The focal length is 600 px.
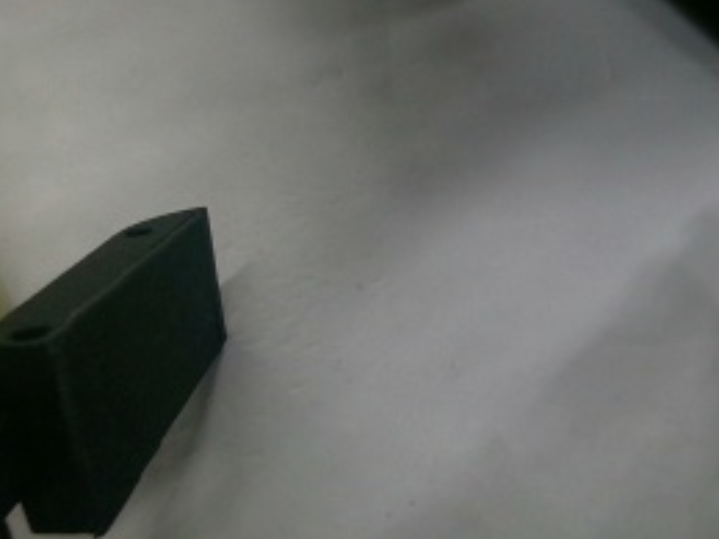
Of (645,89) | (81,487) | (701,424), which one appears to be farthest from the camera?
(645,89)

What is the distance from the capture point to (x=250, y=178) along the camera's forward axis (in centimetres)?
11.3

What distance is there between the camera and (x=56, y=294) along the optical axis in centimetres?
7.0

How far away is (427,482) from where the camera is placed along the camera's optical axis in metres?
0.088

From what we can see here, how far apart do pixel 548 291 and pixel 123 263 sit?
2.51 inches

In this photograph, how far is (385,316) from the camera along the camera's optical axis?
0.099 m

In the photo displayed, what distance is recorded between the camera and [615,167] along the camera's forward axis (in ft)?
0.349

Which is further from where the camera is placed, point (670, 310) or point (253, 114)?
point (253, 114)

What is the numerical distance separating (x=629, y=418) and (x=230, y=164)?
0.082 meters

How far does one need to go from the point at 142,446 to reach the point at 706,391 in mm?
81

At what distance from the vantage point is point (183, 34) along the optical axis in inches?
5.09

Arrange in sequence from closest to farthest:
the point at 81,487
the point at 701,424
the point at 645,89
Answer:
the point at 81,487, the point at 701,424, the point at 645,89

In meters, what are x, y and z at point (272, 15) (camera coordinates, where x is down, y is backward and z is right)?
(-0.054, -0.129, -0.018)

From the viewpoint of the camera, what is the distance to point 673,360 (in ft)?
0.297

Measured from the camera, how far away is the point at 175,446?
0.094 meters

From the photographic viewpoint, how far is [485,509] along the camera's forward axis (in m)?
0.085

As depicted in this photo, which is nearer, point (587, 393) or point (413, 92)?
point (587, 393)

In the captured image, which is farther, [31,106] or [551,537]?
[31,106]

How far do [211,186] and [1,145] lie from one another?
1.63 inches

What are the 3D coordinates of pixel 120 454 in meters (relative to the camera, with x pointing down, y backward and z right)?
(0.020, -0.071, -0.026)

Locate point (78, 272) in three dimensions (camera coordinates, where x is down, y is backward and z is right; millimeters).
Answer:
(0, -74, -32)

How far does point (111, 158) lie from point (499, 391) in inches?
3.23

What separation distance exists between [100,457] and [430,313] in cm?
5.1
